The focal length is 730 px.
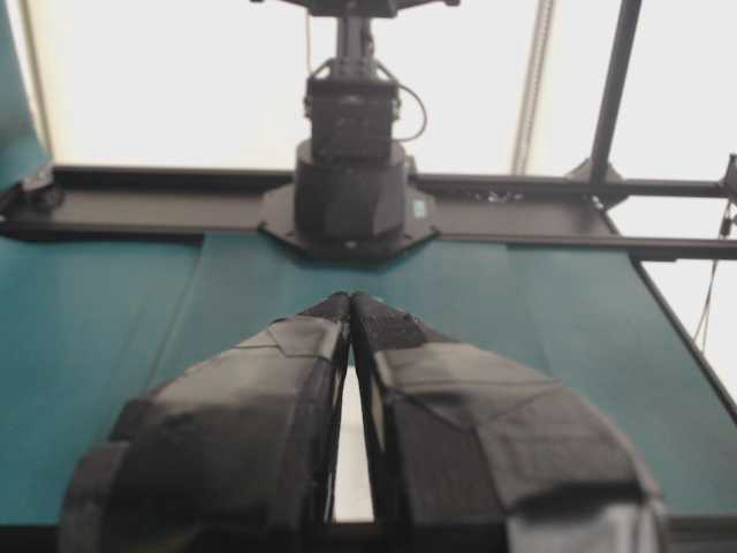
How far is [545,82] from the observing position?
4.226 feet

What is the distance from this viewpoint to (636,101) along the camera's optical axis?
1.306 metres

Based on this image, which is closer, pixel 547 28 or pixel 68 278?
pixel 68 278

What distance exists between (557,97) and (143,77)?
0.766m

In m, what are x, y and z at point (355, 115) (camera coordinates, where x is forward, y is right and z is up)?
(0.702, 0.000, 0.150)

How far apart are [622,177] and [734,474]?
1.522ft

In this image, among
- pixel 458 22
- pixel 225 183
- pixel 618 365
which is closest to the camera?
pixel 618 365

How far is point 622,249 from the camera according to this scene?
0.751 metres

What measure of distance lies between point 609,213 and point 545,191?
8.0cm

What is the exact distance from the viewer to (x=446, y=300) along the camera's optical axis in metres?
0.663

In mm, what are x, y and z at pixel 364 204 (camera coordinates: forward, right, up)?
(714, 9, 66)

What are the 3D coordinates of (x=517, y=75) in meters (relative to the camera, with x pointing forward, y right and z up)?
(1.278, 0.284, 0.343)

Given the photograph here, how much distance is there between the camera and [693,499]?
0.470 meters

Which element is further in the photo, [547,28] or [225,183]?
[547,28]

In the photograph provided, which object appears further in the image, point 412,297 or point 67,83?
point 67,83

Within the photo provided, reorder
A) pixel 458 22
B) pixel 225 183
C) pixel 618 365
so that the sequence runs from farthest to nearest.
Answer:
pixel 458 22
pixel 225 183
pixel 618 365

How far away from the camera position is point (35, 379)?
553 mm

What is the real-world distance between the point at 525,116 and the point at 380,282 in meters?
0.738

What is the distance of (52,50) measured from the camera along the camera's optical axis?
1365 mm

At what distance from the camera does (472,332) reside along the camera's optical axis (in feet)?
2.036

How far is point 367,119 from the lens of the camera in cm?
70.4

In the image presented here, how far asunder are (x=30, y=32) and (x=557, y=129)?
0.986 m

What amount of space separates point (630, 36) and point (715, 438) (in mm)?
496
